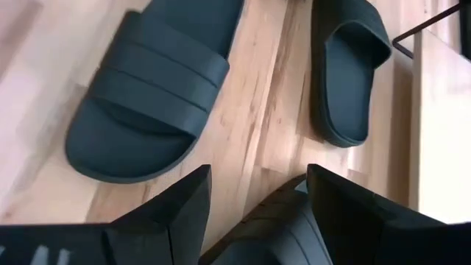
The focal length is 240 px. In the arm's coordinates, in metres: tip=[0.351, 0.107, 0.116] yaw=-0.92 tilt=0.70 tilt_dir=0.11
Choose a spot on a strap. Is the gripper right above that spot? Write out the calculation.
Strap: pixel (116, 88)
Spot straight below the gripper: (197, 180)
Offset right in the picture ≈ -0.071 m
Offset up in the picture ≈ 0.060 m
Picture right, in the arm's axes = (cos(yaw), sin(yaw)) = (cos(-0.92), sin(-0.92)) = (0.606, -0.796)
Picture up, in the arm's axes = (-sin(yaw), cos(yaw)) = (0.796, 0.606)
Move = offset right × picture right + offset up × picture up = -0.071 × (0.606, -0.796) + 0.060 × (0.796, 0.606) = (0.005, 0.093) m
Target = tip + move = (0.351, 0.107) + (0.005, 0.093) = (0.356, 0.200) m
Length of the move = √(0.005² + 0.093²) = 0.093 m
Lined up (within 0.02 m)? 0.093 ≥ 0.02, so no
